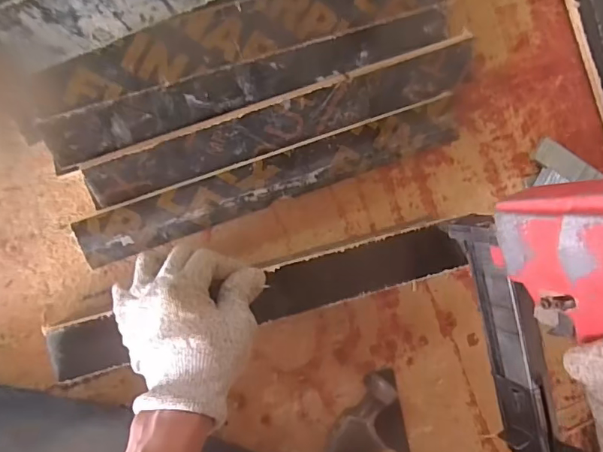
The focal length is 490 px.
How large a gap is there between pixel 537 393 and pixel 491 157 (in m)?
0.24

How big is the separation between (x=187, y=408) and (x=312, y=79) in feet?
0.96

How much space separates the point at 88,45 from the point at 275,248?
0.24 m

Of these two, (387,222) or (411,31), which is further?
(387,222)

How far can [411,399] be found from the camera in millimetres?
519

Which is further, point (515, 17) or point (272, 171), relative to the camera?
point (515, 17)

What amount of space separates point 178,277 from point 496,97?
37.2 centimetres

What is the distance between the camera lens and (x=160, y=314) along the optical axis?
0.37m

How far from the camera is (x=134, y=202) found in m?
0.44

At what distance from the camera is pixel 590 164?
0.52 metres

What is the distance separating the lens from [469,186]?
51.2cm

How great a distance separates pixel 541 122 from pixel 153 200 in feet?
1.34

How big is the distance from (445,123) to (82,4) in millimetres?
329

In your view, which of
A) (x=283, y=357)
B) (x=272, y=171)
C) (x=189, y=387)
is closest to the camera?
(x=189, y=387)

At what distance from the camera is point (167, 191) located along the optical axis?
445mm

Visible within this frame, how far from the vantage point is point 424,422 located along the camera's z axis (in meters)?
0.52

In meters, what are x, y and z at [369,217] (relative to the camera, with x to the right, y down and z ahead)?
(0.071, -0.010, 0.503)

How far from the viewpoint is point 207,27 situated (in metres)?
0.39

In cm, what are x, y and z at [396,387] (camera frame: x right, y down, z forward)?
(10.0, 16.9, 51.5)

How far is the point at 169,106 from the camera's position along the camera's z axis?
16.69 inches

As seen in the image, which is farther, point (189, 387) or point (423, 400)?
point (423, 400)

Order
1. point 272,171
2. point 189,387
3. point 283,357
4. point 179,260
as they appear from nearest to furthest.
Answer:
point 189,387, point 179,260, point 272,171, point 283,357

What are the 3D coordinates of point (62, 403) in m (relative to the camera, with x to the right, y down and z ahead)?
(-0.211, 0.156, 0.439)
